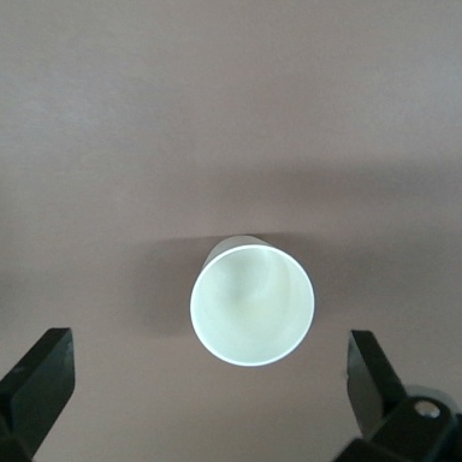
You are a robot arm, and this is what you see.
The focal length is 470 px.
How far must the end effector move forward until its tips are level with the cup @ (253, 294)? 19.7 centimetres.
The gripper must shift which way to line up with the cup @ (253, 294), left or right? Right.
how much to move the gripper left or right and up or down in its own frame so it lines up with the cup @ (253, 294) 2.1 centimetres to the right, 4.5 centimetres down.
